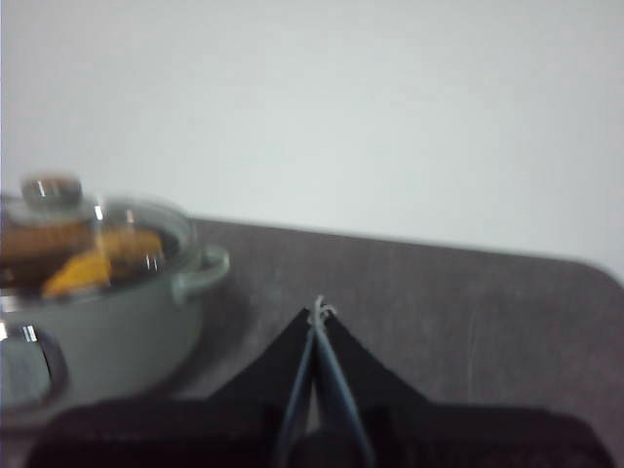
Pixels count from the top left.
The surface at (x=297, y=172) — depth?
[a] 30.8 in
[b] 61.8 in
a
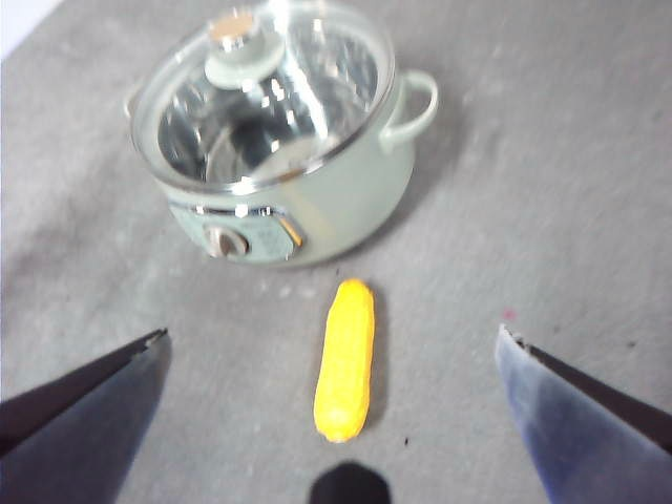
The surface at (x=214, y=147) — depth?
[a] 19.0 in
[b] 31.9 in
a
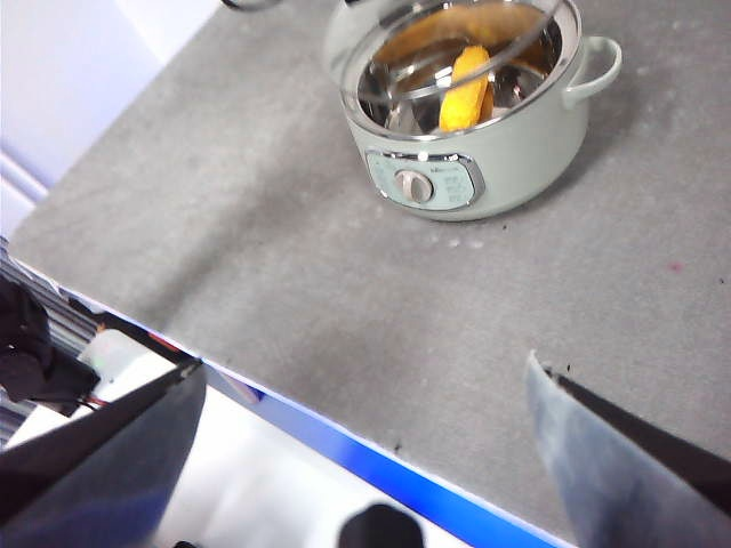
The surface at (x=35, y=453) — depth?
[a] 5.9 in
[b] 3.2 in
b
